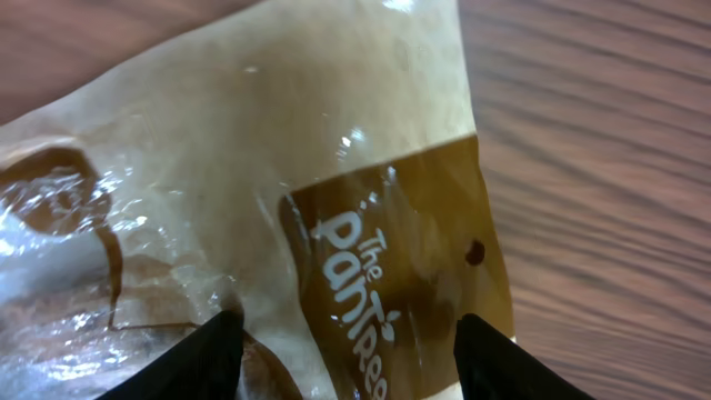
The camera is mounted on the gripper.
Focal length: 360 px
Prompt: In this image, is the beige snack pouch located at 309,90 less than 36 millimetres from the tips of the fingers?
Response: No.

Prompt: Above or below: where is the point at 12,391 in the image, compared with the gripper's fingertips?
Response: Below.

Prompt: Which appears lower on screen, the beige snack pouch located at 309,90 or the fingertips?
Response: The fingertips.

